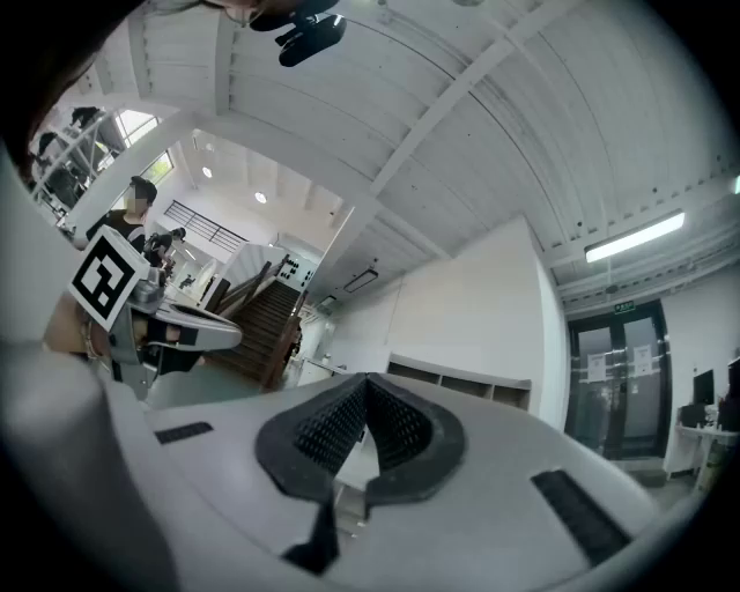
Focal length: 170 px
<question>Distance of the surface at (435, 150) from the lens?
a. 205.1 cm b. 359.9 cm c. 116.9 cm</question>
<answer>c</answer>
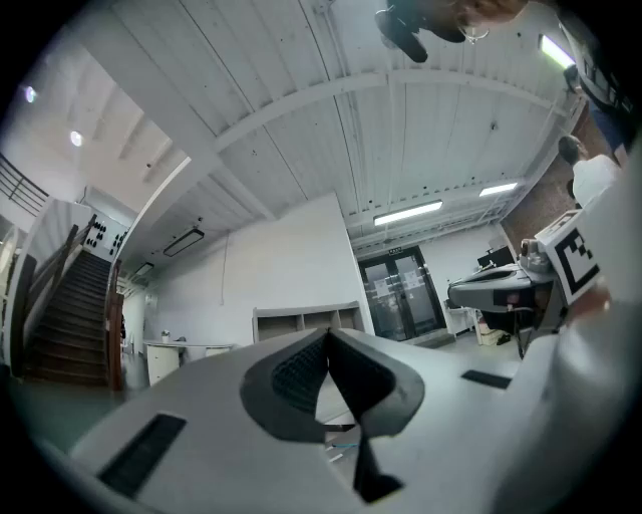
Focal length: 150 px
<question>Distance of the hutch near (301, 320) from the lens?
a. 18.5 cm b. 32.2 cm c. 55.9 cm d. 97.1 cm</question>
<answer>d</answer>
